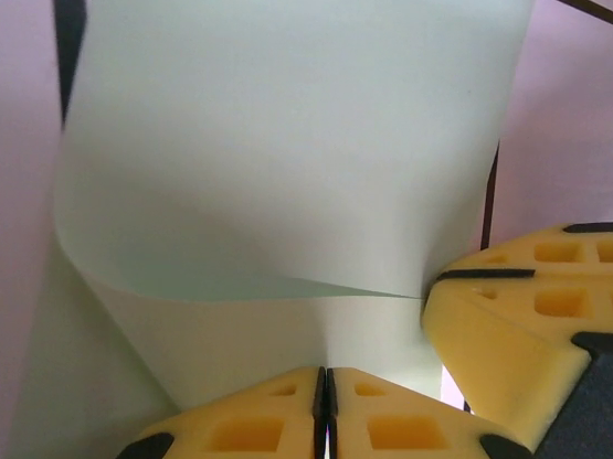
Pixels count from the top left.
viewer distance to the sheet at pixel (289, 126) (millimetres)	80
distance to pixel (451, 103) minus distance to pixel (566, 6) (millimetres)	-21
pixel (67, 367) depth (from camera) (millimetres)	66
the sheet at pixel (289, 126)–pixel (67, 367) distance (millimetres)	53
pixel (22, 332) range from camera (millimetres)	62
